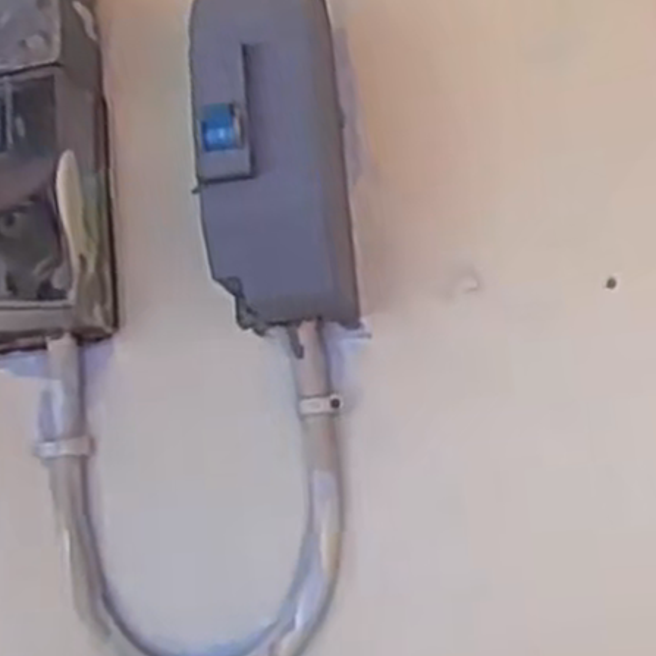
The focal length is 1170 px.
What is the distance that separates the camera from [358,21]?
444mm

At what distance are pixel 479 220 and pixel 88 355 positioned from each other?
15.2 cm

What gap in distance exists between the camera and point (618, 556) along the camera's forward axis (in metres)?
0.404

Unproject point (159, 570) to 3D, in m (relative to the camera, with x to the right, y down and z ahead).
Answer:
(-0.059, 0.084, 0.425)

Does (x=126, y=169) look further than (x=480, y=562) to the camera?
Yes

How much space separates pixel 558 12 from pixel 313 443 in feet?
0.609

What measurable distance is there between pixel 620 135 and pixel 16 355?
238 millimetres

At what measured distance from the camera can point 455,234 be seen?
429 mm

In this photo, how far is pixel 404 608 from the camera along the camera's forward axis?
1.333 ft

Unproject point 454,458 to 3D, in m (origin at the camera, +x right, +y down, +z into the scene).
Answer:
(0.044, 0.045, 0.412)

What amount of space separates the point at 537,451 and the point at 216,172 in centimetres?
14.7

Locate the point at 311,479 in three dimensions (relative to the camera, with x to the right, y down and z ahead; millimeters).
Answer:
(-5, 52, 415)

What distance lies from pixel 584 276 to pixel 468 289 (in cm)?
4.2

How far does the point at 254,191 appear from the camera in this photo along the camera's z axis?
373 millimetres

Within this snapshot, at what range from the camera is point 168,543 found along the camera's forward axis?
42.5cm

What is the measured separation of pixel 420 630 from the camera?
406mm

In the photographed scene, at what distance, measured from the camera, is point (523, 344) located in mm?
415

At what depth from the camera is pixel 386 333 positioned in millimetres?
422

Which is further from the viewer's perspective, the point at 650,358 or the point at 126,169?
the point at 126,169

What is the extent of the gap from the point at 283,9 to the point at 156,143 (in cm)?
9.0
